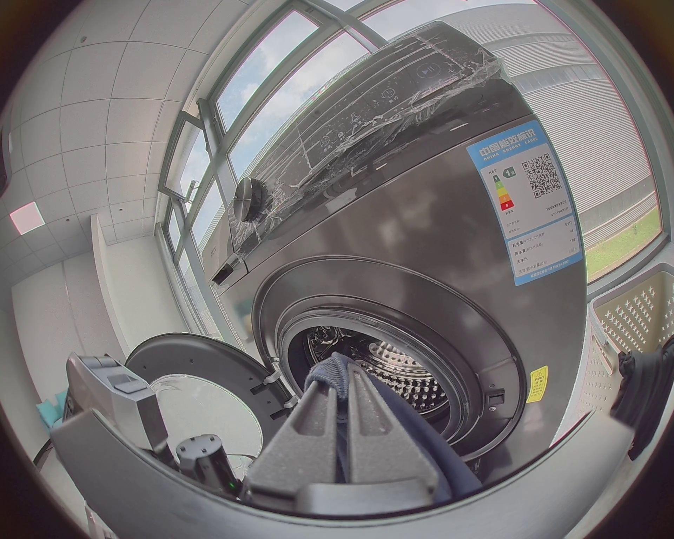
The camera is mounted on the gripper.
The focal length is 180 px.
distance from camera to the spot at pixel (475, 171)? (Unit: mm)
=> About 100 millimetres
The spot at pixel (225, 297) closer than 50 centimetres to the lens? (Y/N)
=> Y
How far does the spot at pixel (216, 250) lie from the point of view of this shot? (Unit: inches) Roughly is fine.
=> About 12 inches
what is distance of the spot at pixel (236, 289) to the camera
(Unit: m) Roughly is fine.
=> About 0.32 metres
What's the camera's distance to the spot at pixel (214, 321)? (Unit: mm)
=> About 2247 millimetres
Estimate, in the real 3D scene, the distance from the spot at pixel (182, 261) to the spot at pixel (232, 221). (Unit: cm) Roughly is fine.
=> About 360 centimetres
